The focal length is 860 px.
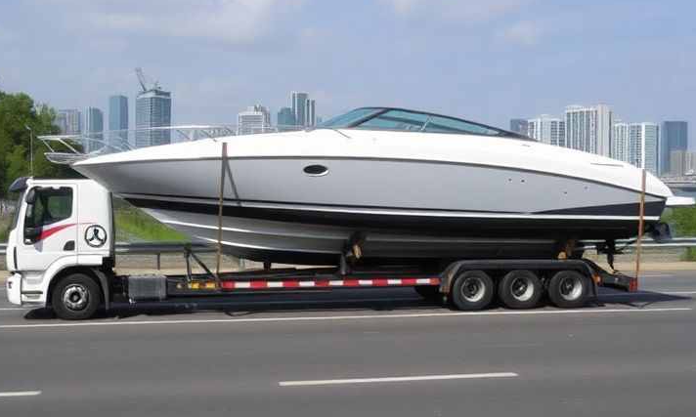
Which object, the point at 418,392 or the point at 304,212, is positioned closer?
the point at 418,392

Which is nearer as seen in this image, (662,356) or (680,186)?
(662,356)

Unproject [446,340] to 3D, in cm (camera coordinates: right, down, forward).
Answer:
(124, 167, 1091)

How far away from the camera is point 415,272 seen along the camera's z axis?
1392cm

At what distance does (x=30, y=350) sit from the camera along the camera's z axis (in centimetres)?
1008

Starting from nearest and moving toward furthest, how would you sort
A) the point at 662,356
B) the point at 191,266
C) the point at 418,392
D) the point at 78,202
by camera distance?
1. the point at 418,392
2. the point at 662,356
3. the point at 78,202
4. the point at 191,266

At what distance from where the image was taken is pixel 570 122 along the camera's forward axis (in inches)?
692

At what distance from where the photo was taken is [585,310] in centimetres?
1408

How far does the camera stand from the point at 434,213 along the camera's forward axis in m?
13.1

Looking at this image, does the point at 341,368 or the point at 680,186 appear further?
the point at 680,186

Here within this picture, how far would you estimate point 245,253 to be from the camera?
13.3 metres

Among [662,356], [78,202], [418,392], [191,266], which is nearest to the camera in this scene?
[418,392]

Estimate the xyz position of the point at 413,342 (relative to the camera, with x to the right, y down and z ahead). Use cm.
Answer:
(82, 167, 1074)

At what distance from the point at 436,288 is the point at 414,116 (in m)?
3.01

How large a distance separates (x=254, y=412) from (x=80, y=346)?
3966 millimetres

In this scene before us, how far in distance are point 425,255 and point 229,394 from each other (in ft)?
21.3

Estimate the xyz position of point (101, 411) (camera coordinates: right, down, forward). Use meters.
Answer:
(-2.07, 1.71, 7.19)

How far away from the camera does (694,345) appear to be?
1074 centimetres

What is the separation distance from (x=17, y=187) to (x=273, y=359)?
5167mm

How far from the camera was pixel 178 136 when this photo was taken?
12.9m

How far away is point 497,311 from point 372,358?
4.69 metres

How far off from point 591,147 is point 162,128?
7.69m

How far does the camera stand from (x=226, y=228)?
12.8m
